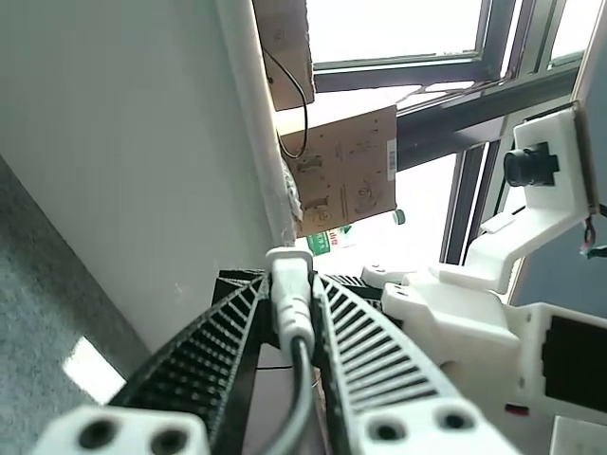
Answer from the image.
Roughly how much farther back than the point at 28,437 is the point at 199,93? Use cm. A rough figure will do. 14
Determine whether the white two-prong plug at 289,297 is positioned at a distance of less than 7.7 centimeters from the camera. no
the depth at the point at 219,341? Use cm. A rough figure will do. 10
